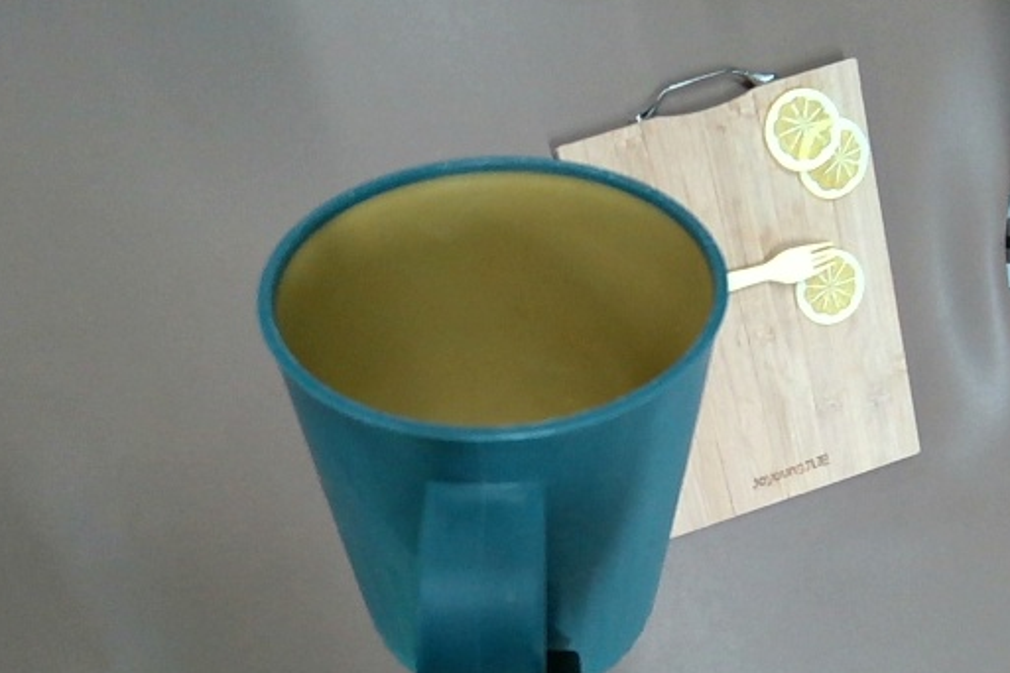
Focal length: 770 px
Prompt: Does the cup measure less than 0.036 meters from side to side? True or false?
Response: False.

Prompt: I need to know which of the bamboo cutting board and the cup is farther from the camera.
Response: The bamboo cutting board.

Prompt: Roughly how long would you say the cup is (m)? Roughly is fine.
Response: 0.11 meters.

